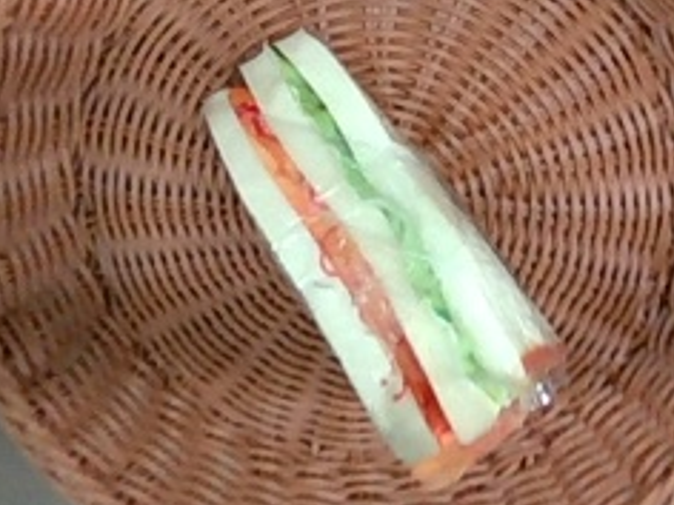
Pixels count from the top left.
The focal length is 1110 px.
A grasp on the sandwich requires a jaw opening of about 5.4 centimetres.
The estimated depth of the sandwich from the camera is 30.4 centimetres.
